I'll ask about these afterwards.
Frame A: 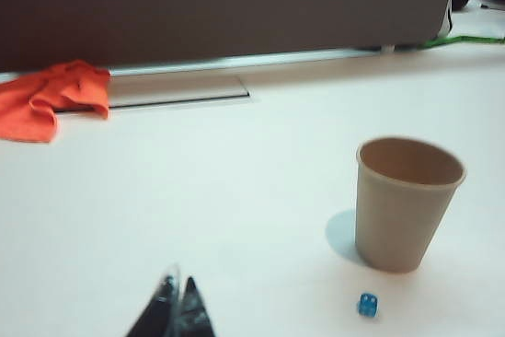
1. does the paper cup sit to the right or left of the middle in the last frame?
Right
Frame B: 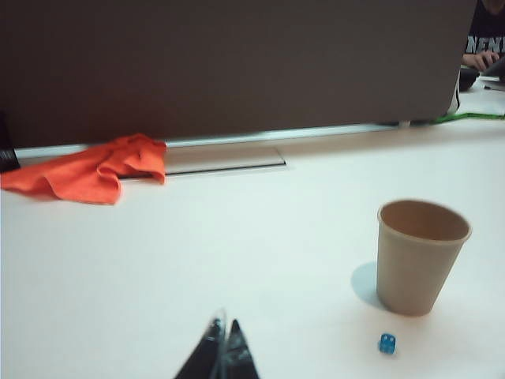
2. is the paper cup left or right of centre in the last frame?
Right
